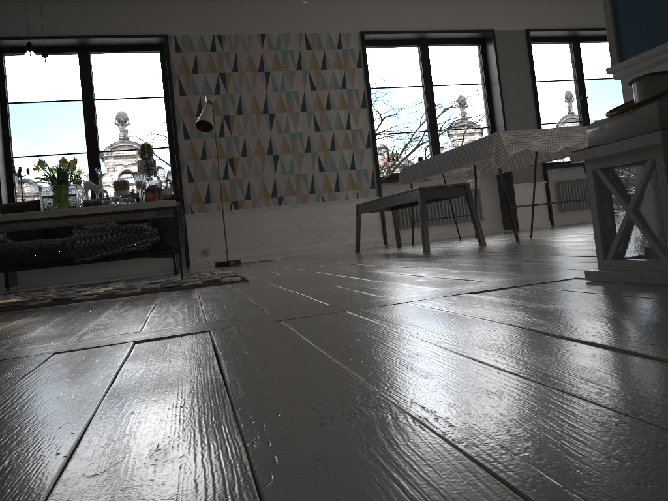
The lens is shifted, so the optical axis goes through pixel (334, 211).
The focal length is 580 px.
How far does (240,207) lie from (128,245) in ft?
6.87

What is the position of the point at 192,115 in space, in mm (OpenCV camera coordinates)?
(-1592, -1069, 6476)

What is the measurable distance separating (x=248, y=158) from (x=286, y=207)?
0.71 meters

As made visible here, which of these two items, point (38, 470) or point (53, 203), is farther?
point (53, 203)

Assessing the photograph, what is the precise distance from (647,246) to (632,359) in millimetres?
734

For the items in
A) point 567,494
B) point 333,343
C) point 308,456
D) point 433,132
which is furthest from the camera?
point 433,132

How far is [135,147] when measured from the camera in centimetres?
3592

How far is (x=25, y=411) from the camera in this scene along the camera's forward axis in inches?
29.0

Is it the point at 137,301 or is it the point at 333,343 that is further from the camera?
the point at 137,301

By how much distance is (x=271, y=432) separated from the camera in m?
0.55

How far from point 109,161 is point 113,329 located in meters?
36.6

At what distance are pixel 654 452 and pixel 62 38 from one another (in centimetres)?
684

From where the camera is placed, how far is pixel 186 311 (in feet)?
5.79

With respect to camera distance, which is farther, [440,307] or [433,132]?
[433,132]

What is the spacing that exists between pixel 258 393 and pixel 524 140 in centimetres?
371

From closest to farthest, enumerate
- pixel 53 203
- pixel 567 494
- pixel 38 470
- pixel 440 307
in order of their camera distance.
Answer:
pixel 567 494, pixel 38 470, pixel 440 307, pixel 53 203

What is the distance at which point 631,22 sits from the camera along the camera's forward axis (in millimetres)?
1677

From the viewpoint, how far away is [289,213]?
6.67 m

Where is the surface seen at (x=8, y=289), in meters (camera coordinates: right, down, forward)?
(-3.22, 0.78, 5.72)

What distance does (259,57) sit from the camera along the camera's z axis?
6.72 meters

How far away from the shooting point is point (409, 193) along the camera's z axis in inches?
165

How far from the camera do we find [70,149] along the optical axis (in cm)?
3496

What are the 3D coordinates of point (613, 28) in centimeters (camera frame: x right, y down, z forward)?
(84, -55, 174)
